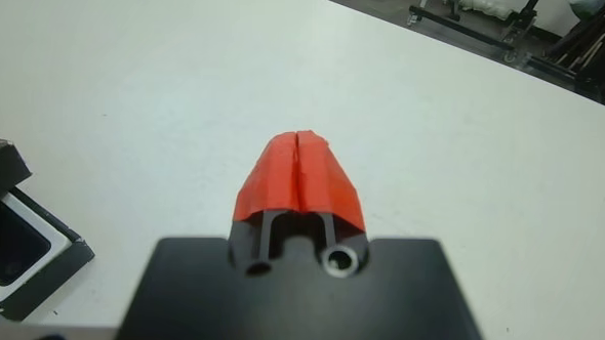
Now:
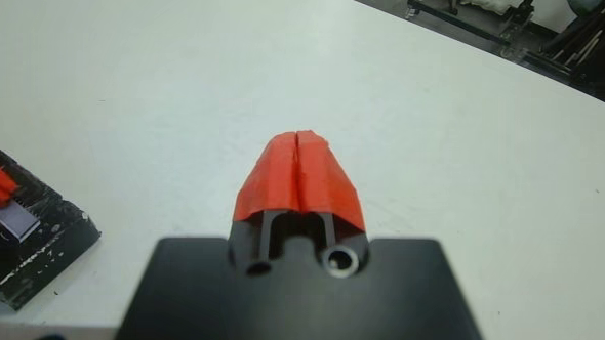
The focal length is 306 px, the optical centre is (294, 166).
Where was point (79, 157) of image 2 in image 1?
[79, 171]
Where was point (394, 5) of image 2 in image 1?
[395, 12]
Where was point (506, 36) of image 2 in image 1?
[509, 41]
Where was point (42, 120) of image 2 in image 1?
[43, 134]
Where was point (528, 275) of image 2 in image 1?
[537, 290]
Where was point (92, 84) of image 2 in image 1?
[93, 98]
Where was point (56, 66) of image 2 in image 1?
[58, 79]
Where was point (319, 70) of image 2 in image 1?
[320, 79]
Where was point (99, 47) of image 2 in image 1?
[101, 60]
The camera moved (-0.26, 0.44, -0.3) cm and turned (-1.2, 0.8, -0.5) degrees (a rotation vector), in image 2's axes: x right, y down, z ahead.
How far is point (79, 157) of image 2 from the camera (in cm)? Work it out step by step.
Match in image 1: (79, 171)
Lens distortion: small
Corrected for the turn = (79, 171) rotated by (1.2, -0.8, 0.5) degrees = (73, 163)
Parallax in x = 73 - 79 = -6 px, too small to triangulate
Estimated depth ≈ 22.4 cm
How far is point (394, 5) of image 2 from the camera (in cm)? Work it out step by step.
Match in image 1: (395, 12)
Lens distortion: small
Corrected for the turn = (395, 12) rotated by (1.2, -0.8, 0.5) degrees = (393, 5)
Parallax in x = 393 - 394 = -1 px, too small to triangulate
Estimated depth ≈ 253.1 cm
